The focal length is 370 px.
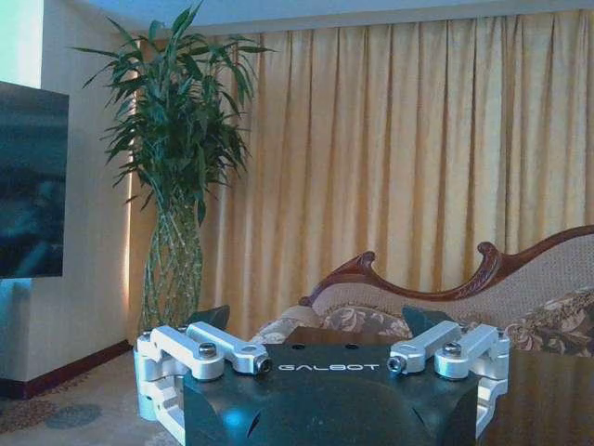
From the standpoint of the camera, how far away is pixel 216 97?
200.8 cm

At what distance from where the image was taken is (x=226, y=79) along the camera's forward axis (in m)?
2.581

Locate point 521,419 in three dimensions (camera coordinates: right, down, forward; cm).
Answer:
(24.9, 21.6, 40.8)

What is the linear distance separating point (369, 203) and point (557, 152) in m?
1.148

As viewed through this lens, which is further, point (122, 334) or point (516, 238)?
point (122, 334)

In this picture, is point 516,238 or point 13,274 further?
point 516,238

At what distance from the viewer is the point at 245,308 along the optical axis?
2.531m

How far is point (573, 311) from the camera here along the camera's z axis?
142.3cm

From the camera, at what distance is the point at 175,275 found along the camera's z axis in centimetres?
193.2

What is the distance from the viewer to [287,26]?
2.438 metres

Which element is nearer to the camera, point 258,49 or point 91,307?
point 258,49

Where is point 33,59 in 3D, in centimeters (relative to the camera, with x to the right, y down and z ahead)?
(-146.0, -92.6, 199.1)

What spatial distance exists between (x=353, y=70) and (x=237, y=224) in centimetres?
130.3

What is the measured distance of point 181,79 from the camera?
201.4cm

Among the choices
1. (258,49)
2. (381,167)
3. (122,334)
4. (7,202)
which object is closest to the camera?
(7,202)

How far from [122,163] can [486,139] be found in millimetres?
2431

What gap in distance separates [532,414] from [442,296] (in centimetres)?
141.6

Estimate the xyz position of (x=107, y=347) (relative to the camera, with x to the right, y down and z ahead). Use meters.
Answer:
(-1.361, 0.847, 2.568)

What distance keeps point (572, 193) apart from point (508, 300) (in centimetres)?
97.0

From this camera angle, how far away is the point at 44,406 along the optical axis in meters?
1.924

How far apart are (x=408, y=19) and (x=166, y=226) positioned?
1.947m

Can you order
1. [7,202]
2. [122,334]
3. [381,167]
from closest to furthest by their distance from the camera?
[7,202], [381,167], [122,334]

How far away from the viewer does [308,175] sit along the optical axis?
2474mm
